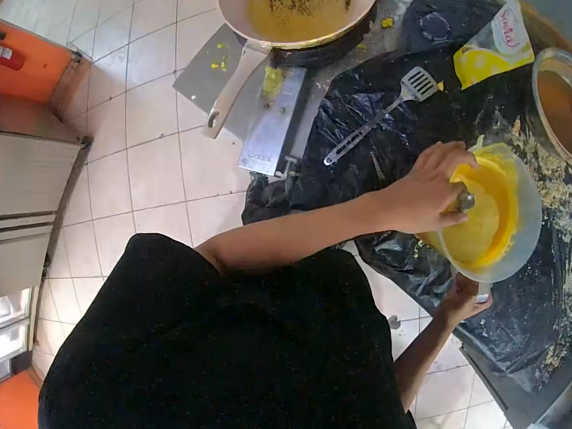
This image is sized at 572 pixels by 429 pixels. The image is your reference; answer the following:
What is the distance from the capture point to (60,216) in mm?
1587

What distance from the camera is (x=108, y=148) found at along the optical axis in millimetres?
1572

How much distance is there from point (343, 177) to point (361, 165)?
0.05 meters

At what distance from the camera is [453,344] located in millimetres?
1326

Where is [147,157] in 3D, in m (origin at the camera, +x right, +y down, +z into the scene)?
(-0.811, -0.336, 1.564)

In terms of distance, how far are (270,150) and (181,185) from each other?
1.10 m

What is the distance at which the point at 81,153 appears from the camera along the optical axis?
158.7 cm

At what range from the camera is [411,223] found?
0.34 metres

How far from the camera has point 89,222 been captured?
64.00 inches

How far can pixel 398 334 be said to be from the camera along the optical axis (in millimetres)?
1410

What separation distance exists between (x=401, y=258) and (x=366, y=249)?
0.08 metres

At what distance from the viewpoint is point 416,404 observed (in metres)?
1.30

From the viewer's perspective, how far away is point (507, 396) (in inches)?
23.72

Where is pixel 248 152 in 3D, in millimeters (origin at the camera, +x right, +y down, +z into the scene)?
(-78, -129, 602)

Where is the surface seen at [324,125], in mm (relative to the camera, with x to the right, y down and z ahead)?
(85, -197, 625)
